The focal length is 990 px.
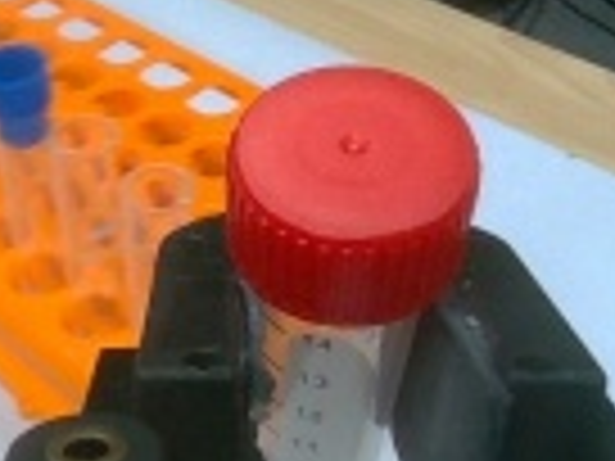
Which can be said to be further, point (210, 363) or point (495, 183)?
point (495, 183)

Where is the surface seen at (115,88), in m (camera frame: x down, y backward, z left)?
(-0.048, -0.325, 0.065)

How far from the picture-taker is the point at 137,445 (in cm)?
6.7

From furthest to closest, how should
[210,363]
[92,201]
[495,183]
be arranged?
1. [495,183]
2. [92,201]
3. [210,363]

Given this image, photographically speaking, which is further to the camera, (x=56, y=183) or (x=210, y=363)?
(x=56, y=183)

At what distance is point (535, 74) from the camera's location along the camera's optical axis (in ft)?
1.53

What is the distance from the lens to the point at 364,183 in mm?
72

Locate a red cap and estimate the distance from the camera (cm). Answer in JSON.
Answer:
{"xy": [354, 192], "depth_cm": 7.1}

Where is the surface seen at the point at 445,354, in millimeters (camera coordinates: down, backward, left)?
(10, -82, -11)

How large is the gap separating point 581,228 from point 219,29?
7.44 inches

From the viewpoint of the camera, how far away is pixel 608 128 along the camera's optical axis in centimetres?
43.8

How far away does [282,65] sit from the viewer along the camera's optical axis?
0.43 meters

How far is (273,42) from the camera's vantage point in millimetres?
442

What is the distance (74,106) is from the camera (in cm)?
31.7

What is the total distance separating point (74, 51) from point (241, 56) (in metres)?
0.11

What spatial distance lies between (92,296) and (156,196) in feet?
0.19

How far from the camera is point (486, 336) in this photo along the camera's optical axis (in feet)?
0.26

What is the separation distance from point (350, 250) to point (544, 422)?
0.02 meters
